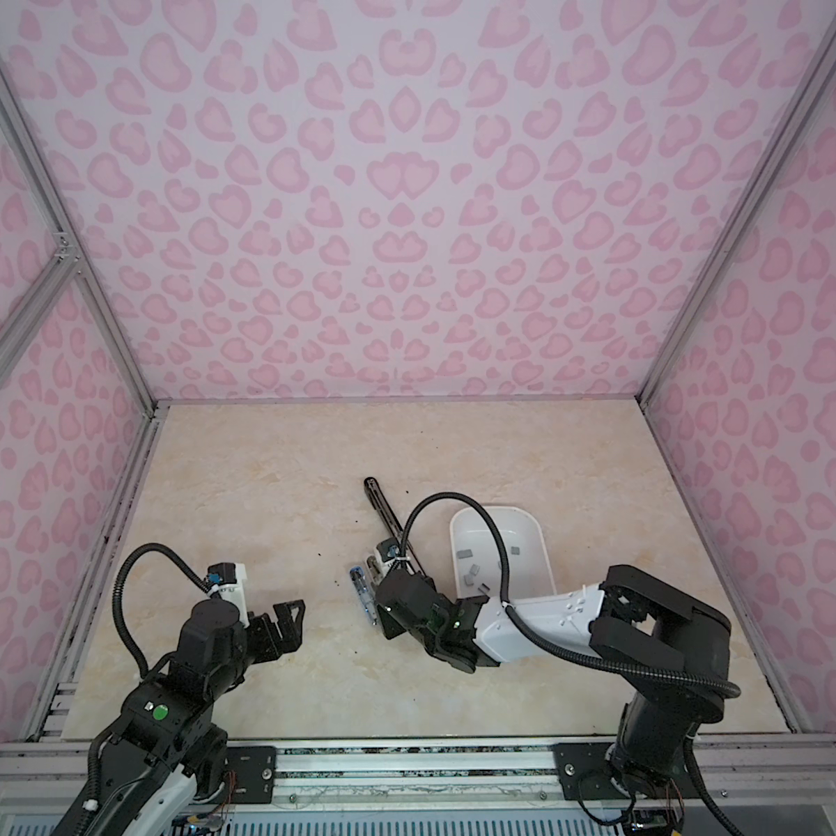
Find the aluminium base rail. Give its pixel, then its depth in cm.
(759, 779), 74.4 cm
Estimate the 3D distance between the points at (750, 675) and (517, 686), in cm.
38.0
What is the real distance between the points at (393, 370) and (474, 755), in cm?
77.8
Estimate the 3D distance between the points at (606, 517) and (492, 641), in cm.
53.8
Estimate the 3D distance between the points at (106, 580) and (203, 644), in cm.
49.8
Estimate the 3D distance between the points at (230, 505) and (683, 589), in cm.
86.2
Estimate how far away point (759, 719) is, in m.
0.803
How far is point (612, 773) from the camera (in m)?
0.733
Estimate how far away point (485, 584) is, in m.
0.934
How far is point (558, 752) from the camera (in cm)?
76.4
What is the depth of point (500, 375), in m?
1.226
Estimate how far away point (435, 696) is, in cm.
82.1
